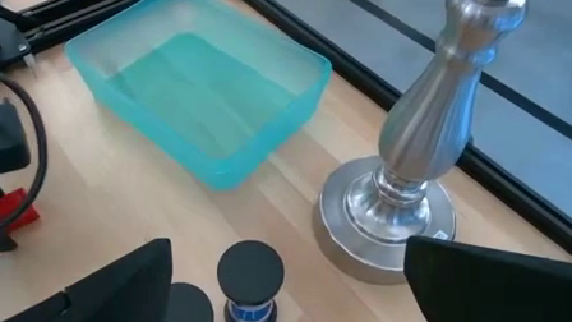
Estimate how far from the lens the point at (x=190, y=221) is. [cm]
41.0 cm
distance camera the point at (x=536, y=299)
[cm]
6.7 cm
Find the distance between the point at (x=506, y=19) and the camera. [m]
0.228 m
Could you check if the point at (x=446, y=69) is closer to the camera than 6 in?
no
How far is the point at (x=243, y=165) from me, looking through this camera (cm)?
41.9 cm
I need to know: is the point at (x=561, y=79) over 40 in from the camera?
yes
